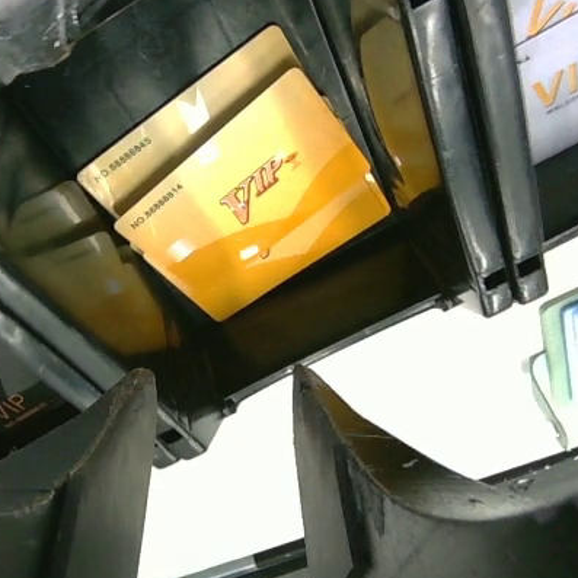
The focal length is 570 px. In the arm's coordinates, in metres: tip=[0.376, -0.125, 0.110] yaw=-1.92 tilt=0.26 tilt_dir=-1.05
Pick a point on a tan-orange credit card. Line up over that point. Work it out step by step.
Tan-orange credit card: at (280, 188)
Spot straight below the gripper: (185, 222)
Error right in the image: about 0.037 m
Error up in the image: about 0.010 m
Image right, in the arm's axes = (cos(yaw), sin(yaw)) = (cos(-1.92), sin(-1.92)) = (-0.342, -0.940)
Image up, in the arm's axes = (-sin(yaw), cos(yaw)) = (0.940, -0.342)
Move = error right * image right + error up * image up = 0.037 * (-0.342, -0.940) + 0.010 * (0.940, -0.342) = (-0.003, -0.038) m
Goal = tip + move = (0.376, -0.125) + (-0.003, -0.038) = (0.373, -0.163) m
Length of the move = sqrt((-0.003)^2 + (-0.038)^2) = 0.038 m
Lined up before the move (within 0.02 m)? 0.038 >= 0.02, so no
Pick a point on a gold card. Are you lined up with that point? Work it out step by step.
Gold card: at (131, 166)
Spot straight below the gripper: (185, 222)
Error right in the image: about -0.018 m
Error up in the image: about 0.022 m
Image right, in the arm's axes = (cos(yaw), sin(yaw)) = (cos(-1.92), sin(-1.92)) = (-0.342, -0.940)
Image up, in the arm's axes = (-sin(yaw), cos(yaw)) = (0.940, -0.342)
Move = error right * image right + error up * image up = -0.018 * (-0.342, -0.940) + 0.022 * (0.940, -0.342) = (0.027, 0.009) m
Goal = tip + move = (0.376, -0.125) + (0.027, 0.009) = (0.403, -0.116) m
Length of the move = sqrt(0.027^2 + 0.009^2) = 0.028 m
Lined up (within 0.02 m)? 0.028 >= 0.02, so no
